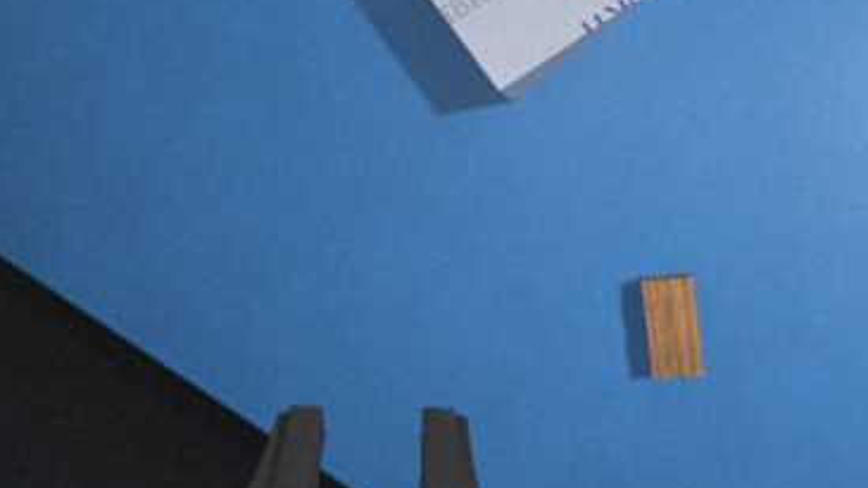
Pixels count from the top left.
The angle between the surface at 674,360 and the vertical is 90°.
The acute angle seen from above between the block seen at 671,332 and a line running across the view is 82°.
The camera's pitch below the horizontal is 74°.
